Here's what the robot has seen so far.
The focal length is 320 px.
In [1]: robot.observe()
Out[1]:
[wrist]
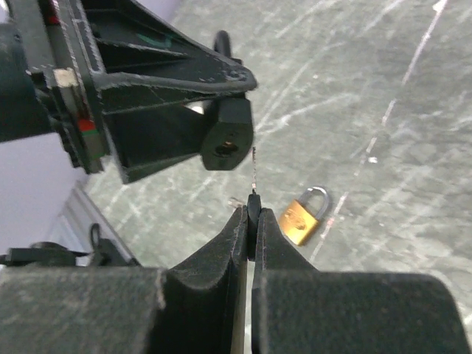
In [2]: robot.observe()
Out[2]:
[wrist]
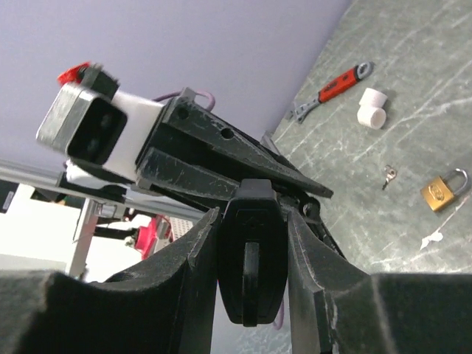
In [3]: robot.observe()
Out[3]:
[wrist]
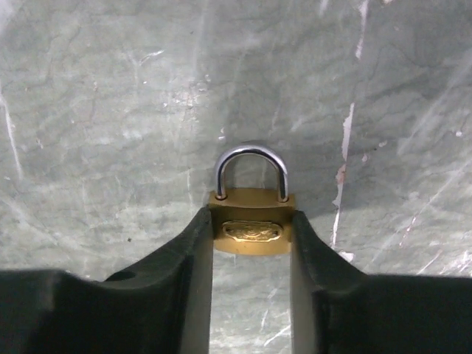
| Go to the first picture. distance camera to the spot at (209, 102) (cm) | 18 |
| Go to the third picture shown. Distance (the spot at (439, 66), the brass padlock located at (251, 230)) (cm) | 9 |
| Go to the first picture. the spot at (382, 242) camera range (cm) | 26 |
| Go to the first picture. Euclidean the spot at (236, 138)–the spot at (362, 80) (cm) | 20 |
